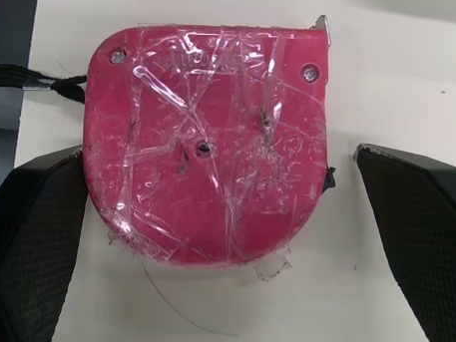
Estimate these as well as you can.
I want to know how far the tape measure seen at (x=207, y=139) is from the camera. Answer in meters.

Depth: 0.086m.

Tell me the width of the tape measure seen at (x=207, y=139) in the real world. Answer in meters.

Approximately 0.054m.

